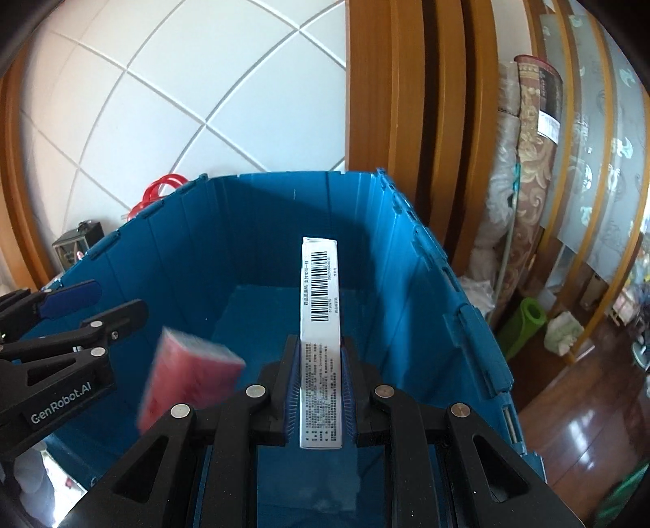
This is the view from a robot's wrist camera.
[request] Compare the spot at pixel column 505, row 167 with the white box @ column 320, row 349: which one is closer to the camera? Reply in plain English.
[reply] The white box @ column 320, row 349 is closest.
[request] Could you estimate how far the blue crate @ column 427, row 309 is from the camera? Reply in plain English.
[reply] About 183 millimeters from the camera.
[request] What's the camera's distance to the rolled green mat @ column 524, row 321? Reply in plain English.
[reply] Roughly 757 millimeters from the viewpoint.
